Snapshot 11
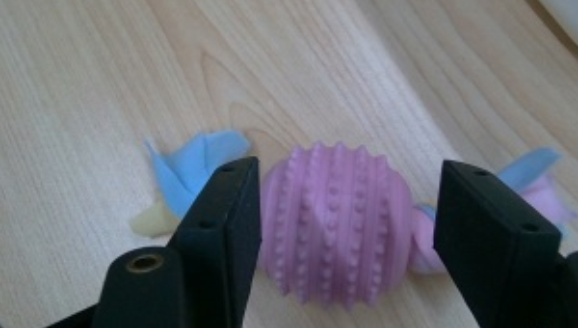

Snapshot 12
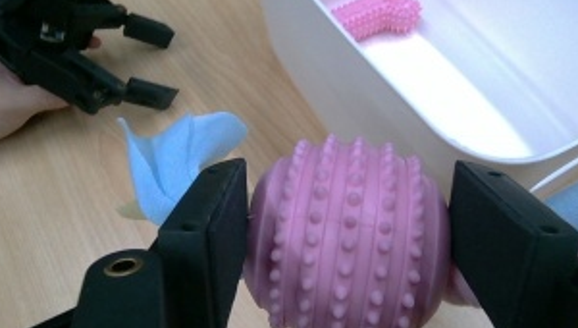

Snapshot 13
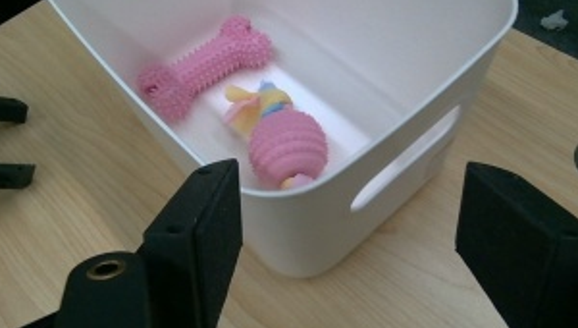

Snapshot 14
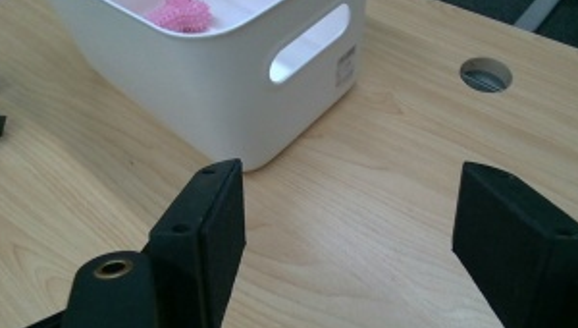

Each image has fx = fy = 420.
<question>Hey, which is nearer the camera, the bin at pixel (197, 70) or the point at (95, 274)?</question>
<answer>The point at (95, 274).</answer>
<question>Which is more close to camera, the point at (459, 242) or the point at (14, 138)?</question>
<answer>The point at (459, 242).</answer>
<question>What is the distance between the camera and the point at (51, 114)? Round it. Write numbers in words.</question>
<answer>Forty-two centimetres.</answer>
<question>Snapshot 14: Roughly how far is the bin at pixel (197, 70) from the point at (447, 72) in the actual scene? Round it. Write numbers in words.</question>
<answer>Twenty-six centimetres.</answer>
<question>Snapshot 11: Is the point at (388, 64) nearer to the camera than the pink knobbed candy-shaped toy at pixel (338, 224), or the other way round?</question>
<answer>The pink knobbed candy-shaped toy at pixel (338, 224).</answer>
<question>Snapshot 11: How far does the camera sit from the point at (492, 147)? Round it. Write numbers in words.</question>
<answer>Eighteen centimetres.</answer>
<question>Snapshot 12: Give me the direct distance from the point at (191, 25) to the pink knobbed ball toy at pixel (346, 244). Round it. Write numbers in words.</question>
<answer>Thirty-eight centimetres.</answer>
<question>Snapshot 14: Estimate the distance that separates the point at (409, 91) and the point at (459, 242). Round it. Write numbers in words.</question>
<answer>Thirty-one centimetres.</answer>
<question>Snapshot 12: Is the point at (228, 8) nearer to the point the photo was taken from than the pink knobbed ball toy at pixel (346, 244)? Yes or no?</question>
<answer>No.</answer>
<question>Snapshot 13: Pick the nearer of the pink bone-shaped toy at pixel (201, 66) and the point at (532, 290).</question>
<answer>The point at (532, 290).</answer>
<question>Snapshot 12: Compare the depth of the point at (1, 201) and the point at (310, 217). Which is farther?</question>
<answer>The point at (1, 201).</answer>
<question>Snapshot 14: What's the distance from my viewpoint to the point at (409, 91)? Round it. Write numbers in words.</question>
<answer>Thirty-nine centimetres.</answer>
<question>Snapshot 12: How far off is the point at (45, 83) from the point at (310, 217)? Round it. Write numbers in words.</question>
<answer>Thirty centimetres.</answer>
